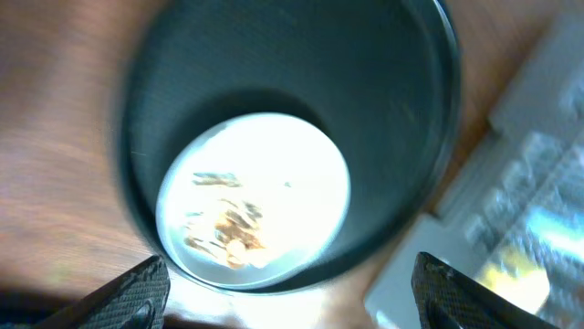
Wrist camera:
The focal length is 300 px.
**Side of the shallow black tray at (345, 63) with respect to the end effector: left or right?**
right

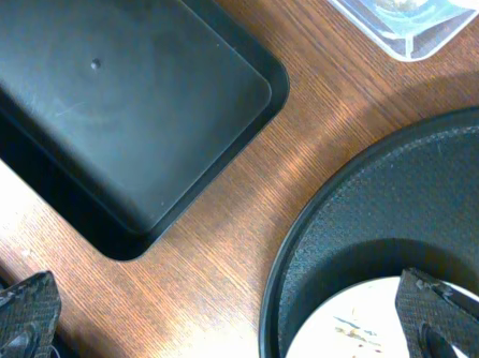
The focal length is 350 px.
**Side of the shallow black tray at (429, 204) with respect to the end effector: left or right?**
right

